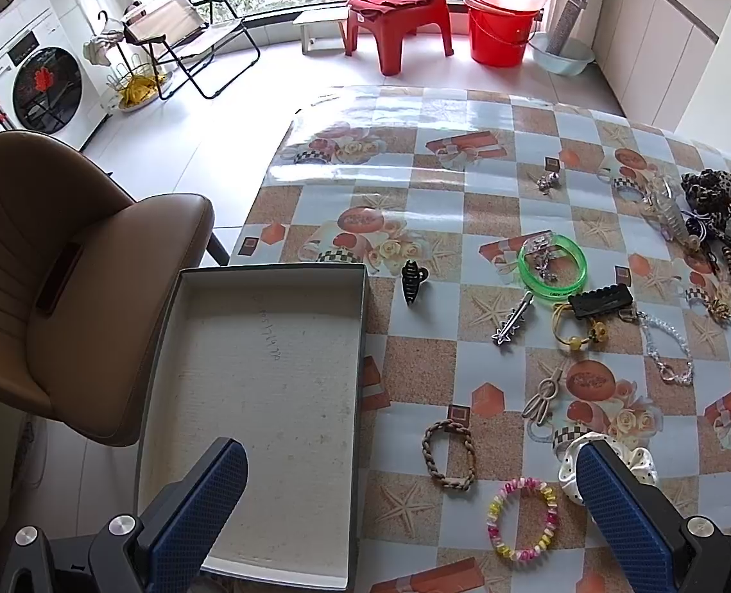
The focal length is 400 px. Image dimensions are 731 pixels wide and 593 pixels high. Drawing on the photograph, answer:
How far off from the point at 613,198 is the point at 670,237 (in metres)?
0.092

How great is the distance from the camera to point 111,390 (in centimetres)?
52.3

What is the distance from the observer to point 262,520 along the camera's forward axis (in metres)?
0.302

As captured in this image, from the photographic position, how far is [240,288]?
16.30 inches

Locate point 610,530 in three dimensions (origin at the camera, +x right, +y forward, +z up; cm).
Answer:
(6.4, 7.6, -6.2)

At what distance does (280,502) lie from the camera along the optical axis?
30.9 cm

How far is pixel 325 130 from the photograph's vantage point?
1.758 feet

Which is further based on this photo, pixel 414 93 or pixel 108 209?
pixel 108 209

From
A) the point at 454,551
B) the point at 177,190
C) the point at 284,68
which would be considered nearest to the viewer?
the point at 454,551

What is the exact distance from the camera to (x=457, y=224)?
43.1 centimetres

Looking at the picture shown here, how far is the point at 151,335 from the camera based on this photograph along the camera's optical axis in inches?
22.39

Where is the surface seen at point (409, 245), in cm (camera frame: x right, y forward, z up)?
(4.7, 42.5, 5.5)

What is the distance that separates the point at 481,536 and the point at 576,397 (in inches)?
6.06

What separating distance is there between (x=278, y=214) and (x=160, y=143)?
1548 mm

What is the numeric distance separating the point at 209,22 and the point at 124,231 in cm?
179.2

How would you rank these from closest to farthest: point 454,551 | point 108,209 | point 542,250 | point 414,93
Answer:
point 454,551 < point 542,250 < point 414,93 < point 108,209

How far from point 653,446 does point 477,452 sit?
7.01 inches

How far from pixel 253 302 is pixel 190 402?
0.406ft

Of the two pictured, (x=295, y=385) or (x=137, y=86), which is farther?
(x=137, y=86)

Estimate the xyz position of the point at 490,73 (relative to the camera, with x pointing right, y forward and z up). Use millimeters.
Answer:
(525, 1515, 1018)

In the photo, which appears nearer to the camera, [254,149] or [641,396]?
[641,396]

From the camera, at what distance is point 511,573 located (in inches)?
10.01

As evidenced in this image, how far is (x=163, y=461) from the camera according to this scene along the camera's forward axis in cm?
33.4
